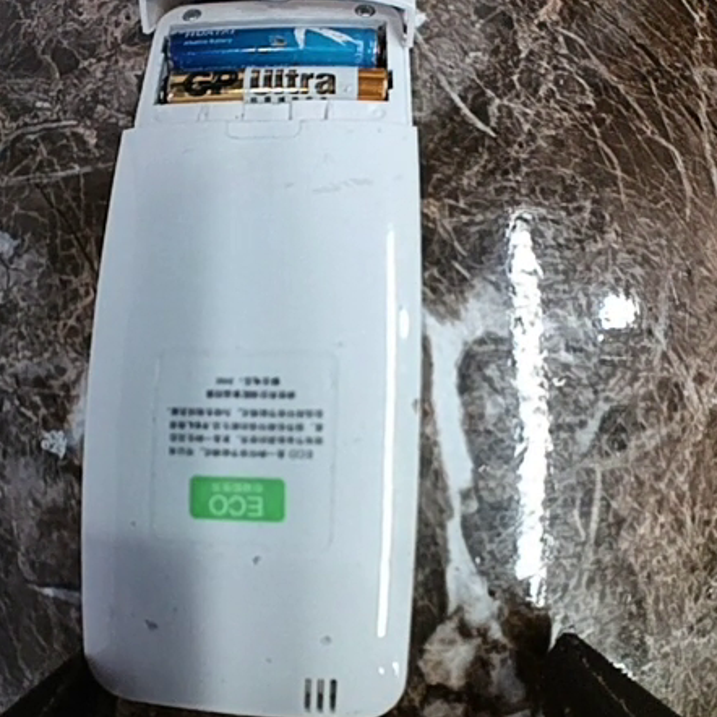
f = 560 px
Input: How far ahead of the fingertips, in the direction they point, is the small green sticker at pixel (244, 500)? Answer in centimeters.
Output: 0.6 cm
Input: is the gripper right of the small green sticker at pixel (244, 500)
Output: Yes
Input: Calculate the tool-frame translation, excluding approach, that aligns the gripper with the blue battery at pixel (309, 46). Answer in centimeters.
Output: 0.5 cm to the left, 10.8 cm up
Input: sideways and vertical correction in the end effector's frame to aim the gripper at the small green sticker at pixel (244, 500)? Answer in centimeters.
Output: 1.4 cm to the left, 3.7 cm up
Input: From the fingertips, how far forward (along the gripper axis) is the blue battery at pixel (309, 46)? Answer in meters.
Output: 0.051 m
